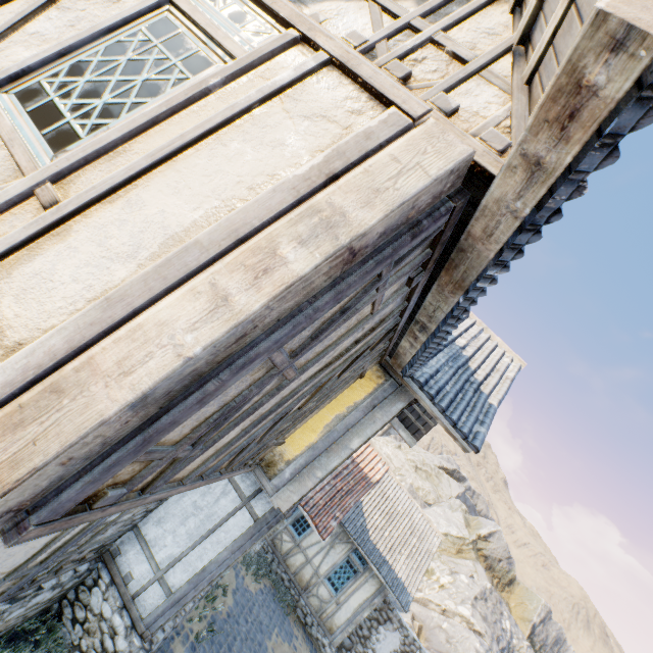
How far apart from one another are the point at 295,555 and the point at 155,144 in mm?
15871

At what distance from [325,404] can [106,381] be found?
4.45 meters

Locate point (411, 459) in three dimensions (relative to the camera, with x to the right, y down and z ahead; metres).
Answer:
(11.50, 17.97, 44.06)

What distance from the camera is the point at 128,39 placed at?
226 centimetres

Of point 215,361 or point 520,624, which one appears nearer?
point 215,361

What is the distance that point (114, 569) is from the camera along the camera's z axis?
5617mm

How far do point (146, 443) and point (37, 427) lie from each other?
44 cm

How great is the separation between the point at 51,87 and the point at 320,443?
207 inches

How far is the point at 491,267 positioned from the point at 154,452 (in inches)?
94.5

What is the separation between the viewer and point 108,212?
177 centimetres

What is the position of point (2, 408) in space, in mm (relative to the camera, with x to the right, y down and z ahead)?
(-1419, 360, 1430)

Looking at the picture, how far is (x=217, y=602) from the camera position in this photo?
9203mm

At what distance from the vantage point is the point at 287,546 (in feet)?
45.3

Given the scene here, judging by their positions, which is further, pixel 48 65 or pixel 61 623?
pixel 61 623

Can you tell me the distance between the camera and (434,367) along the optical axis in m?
6.00

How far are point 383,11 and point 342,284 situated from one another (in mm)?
2169

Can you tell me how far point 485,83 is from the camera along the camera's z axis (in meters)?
2.11

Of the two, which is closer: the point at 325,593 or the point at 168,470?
the point at 168,470

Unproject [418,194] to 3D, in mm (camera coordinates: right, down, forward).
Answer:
(486, -695, 1718)

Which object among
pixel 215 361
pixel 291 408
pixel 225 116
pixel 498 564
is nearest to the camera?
pixel 215 361

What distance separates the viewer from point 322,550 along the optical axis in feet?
44.9

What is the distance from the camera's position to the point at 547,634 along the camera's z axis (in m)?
28.1

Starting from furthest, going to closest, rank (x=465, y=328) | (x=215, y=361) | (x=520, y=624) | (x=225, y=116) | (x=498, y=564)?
1. (x=498, y=564)
2. (x=520, y=624)
3. (x=465, y=328)
4. (x=225, y=116)
5. (x=215, y=361)
